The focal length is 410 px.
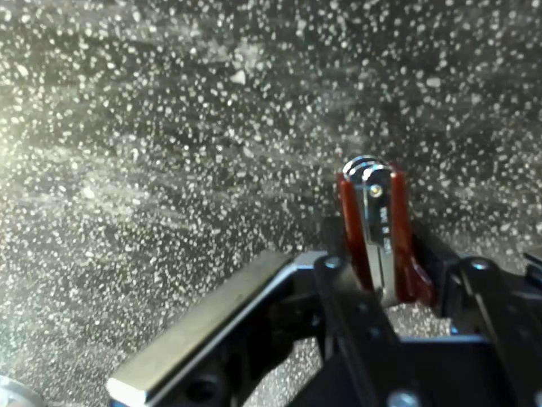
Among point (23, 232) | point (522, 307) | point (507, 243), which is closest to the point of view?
point (522, 307)

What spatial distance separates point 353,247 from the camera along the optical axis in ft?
0.482

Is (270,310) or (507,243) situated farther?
(507,243)

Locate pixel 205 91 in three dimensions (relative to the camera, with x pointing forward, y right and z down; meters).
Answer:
(0.157, -0.024, -0.042)

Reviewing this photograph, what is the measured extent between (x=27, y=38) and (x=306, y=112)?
0.332ft

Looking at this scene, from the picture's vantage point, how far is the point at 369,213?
14.2 cm

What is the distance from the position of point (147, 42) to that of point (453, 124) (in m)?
0.114

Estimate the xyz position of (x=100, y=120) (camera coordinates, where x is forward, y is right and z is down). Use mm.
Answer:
(172, -67, -33)

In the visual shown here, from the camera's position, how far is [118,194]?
0.196m

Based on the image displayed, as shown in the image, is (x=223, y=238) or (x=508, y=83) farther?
(x=223, y=238)

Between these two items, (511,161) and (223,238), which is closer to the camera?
(511,161)

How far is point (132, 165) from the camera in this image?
185mm

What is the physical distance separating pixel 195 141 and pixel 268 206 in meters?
0.043

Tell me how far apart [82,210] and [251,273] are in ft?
0.398

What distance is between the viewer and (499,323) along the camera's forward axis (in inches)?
3.56

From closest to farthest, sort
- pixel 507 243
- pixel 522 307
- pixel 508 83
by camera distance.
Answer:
pixel 522 307 → pixel 508 83 → pixel 507 243

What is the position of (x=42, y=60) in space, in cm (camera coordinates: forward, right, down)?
(15.9, -8.3, -5.2)

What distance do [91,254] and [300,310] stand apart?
6.15 inches

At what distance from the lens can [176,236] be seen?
20.7 centimetres

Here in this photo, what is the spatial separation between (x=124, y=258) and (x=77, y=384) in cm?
13.7

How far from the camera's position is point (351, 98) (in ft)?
0.494

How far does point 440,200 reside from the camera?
6.78 inches

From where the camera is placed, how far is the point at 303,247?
0.653 ft
